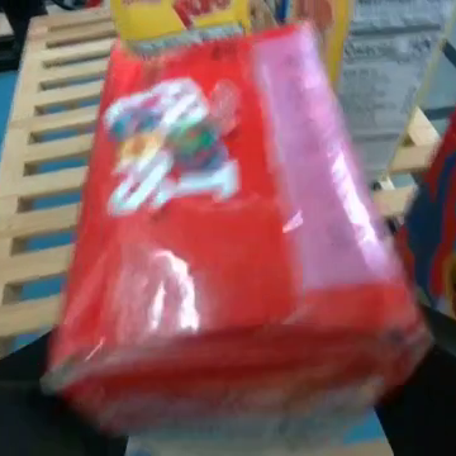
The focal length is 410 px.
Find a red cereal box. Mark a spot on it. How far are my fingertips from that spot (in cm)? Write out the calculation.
Where the fingertips would meet: pixel (258, 295), depth ≈ 10.9 cm
Red cereal box: pixel (222, 215), depth ≈ 6.5 cm
Ahead = object depth − fingertip depth = 6.5 − 10.9 = -4.4 cm
Right of the fingertips ≈ -1.0 cm
Down from the fingertips ≈ -2.0 cm
Straight-line distance = √(ahead² + right² + down²) = √((-4.4)² + (-1.0)² + (-2.0)²) = 4.9 cm
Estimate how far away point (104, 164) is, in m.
0.076
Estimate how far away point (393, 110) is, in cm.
17.1
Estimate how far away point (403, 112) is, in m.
0.171
